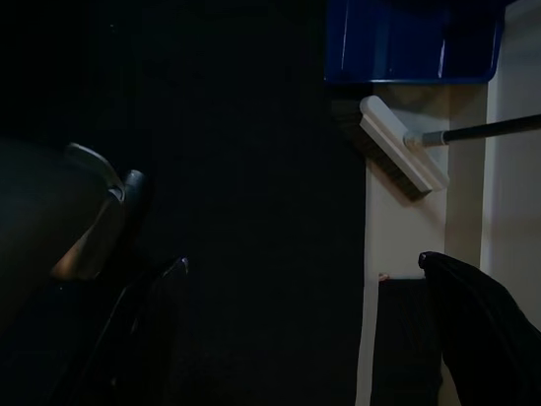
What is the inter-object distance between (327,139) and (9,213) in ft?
1.674

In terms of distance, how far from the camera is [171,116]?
56.6 centimetres

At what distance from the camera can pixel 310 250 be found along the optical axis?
636mm

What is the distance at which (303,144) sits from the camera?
2.016ft

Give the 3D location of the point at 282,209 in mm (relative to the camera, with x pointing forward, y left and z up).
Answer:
(618, -18, -11)

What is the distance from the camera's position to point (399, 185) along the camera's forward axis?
654 mm

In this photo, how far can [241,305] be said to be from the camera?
620 millimetres

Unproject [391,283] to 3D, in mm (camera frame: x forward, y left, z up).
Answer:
(670, -202, -135)

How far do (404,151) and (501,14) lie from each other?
0.230 metres

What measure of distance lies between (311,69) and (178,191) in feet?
0.883

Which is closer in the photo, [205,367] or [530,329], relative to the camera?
[530,329]

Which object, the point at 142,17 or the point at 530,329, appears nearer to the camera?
the point at 530,329

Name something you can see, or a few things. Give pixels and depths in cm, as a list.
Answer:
- hand brush (395,159): 59.1 cm

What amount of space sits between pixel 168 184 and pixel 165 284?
0.502 metres

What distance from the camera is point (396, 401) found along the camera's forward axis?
0.695 meters

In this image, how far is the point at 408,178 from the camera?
63.9cm

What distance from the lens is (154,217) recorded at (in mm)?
576
